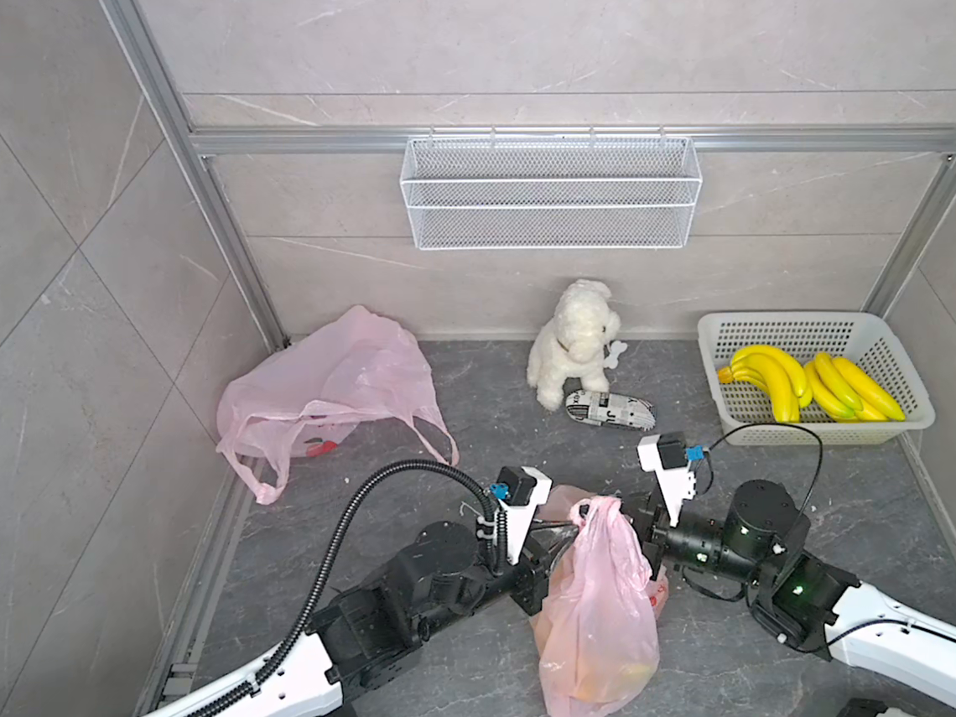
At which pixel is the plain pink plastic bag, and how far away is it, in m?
(303, 393), 1.025 m
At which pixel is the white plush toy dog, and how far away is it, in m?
(573, 344), 0.994 m
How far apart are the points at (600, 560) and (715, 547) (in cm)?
12.3
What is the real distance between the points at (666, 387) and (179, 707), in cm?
89.4
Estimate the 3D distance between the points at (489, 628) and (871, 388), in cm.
74.4
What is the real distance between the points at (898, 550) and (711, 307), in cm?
52.1
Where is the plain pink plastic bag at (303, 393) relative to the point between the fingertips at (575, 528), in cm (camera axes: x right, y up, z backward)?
-43.6, 15.2, -32.9
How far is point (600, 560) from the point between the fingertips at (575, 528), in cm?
5.0
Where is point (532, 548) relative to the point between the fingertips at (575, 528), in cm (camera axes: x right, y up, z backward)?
-4.8, -0.3, 7.8
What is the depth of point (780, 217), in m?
1.068
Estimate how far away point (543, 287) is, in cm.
117.2
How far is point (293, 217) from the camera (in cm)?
106.5
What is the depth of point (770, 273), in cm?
115.8
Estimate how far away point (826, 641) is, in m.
0.565
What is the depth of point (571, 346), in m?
0.999
